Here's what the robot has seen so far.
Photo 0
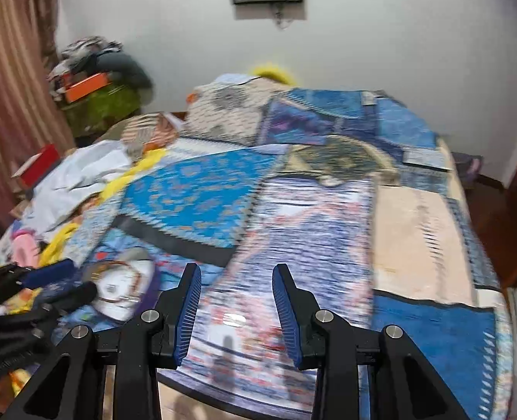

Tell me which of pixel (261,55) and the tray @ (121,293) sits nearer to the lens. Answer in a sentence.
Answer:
Depth-wise, of pixel (261,55) and the tray @ (121,293), the nearer is the tray @ (121,293).
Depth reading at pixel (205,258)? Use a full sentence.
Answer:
The distance from the camera to pixel (205,258) comes out to 28.4 cm.
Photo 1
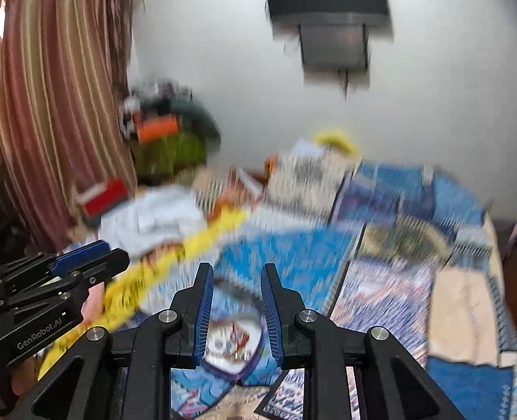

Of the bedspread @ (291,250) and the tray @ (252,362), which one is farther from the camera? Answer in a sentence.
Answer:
Of the tray @ (252,362) and the bedspread @ (291,250), the one with the larger depth is the bedspread.
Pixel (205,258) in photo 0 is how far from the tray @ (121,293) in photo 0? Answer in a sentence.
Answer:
The tray @ (121,293) in photo 0 and pixel (205,258) in photo 0 sit about 11.1 cm from each other.
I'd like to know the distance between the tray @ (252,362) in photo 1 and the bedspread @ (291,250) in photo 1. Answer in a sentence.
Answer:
The actual distance between the tray @ (252,362) in photo 1 and the bedspread @ (291,250) in photo 1 is close to 24.0 cm.
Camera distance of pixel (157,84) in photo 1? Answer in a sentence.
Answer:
The range from the camera to pixel (157,84) in photo 1 is 147.3 cm.
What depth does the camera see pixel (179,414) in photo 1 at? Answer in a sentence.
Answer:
As far as I can tell, pixel (179,414) in photo 1 is 19.1 cm from the camera.
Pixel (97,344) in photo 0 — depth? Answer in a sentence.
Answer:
Seen from the camera, pixel (97,344) in photo 0 lies at a depth of 5.8 cm.
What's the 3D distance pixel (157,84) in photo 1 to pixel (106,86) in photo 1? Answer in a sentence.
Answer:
Going straight from pixel (157,84) in photo 1 to pixel (106,86) in photo 1 covers 45.7 cm.
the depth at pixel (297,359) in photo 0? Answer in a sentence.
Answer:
As far as I can tell, pixel (297,359) in photo 0 is 6.7 cm from the camera.
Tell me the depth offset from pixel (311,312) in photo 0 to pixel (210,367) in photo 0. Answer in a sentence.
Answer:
Relative to the camera, pixel (210,367) in photo 0 is deeper than pixel (311,312) in photo 0 by 7.2 cm.
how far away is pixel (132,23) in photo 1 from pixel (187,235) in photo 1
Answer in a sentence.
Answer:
The actual distance between pixel (187,235) in photo 1 and pixel (132,23) in photo 1 is close to 221.0 cm.
